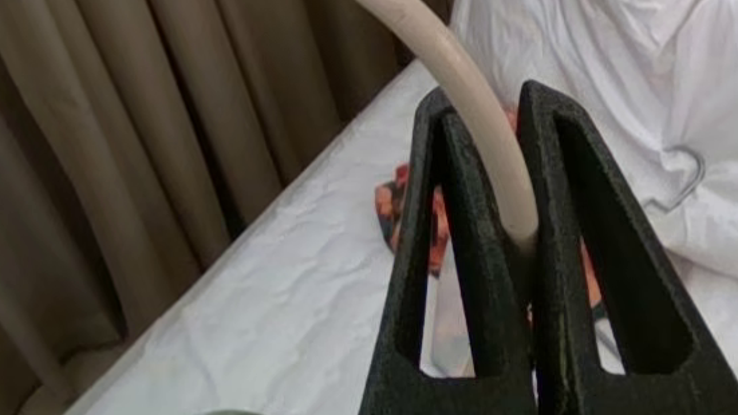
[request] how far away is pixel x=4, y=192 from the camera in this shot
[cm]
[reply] Around 177.5 centimeters.
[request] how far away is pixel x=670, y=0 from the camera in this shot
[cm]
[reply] Around 96.9 centimeters.
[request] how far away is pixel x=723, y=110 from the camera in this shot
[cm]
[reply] Around 94.5 centimeters.
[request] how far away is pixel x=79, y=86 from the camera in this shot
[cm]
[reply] Around 165.9 centimeters.
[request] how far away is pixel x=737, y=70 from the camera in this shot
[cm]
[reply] Around 92.5 centimeters.
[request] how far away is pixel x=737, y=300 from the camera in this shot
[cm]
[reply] Around 98.5 centimeters.
